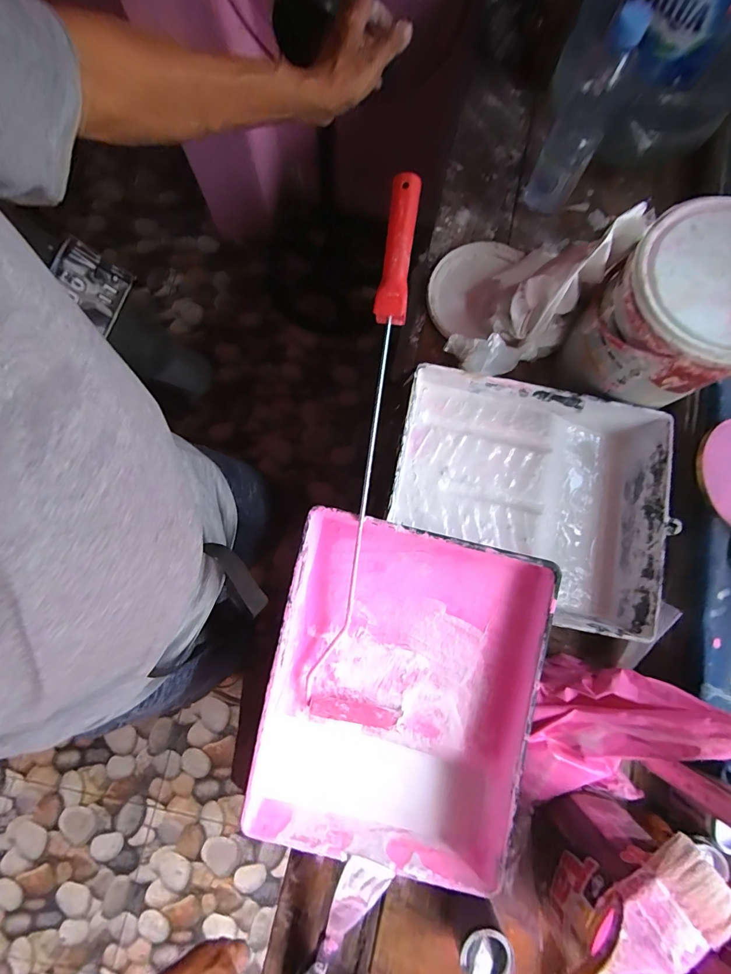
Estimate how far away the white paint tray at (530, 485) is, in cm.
54.4
